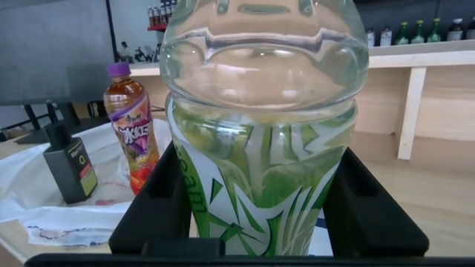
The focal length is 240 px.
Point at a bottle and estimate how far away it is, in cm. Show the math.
Pixel: (126, 96)
Opposite edges: (115, 132), (152, 120)
Span in the image = sqrt((152 - 115)**2 + (132 - 120)**2) = 39 px
Actual span ~ 5.5 cm
Depth = focal length * actual span / span in the image = 240 * 5.5 / 39 = 33.8 cm
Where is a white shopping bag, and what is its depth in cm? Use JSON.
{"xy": [60, 225], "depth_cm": 32.3}
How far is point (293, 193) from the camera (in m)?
0.077
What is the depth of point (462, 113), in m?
0.398
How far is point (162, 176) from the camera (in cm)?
9.0
